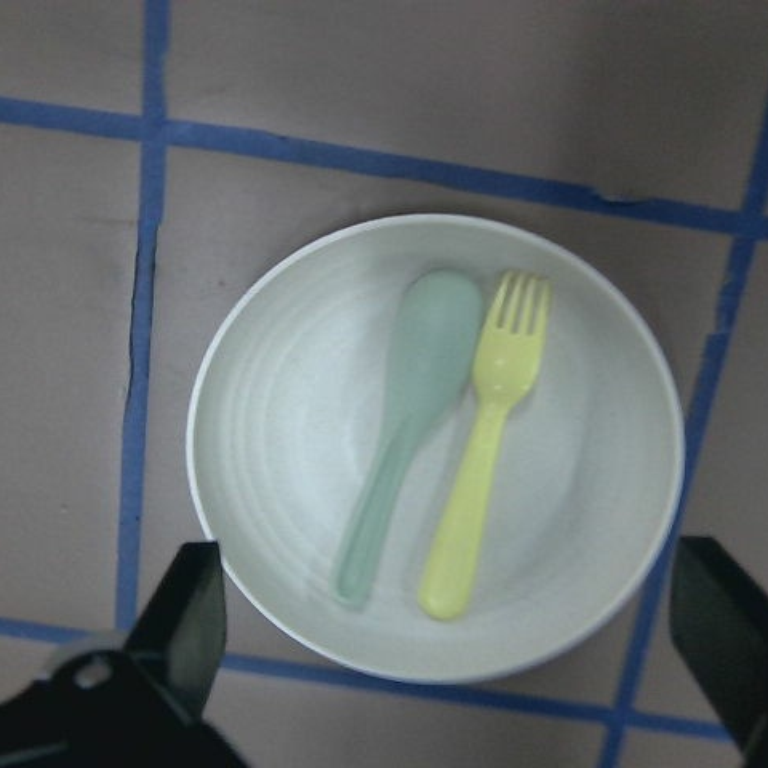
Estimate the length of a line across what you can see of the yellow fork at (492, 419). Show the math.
Actual size ≈ 15.6 cm
Opposite edges: (442, 618), (529, 273)
Size in pixels = √((529 - 442)² + (618 - 273)²) = 356 px
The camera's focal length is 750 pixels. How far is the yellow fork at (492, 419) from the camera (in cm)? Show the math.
Distance from the camera = focal length · actual size / size in pixels = 750 · 15.6 / 356 = 32.9 cm
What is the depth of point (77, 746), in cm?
8.6
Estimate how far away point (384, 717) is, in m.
0.370
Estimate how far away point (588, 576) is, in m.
0.346
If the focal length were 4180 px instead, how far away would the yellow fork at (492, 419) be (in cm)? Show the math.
Distance from the camera = focal length · actual size / size in pixels = 4180 · 15.6 / 356 = 183.2 cm
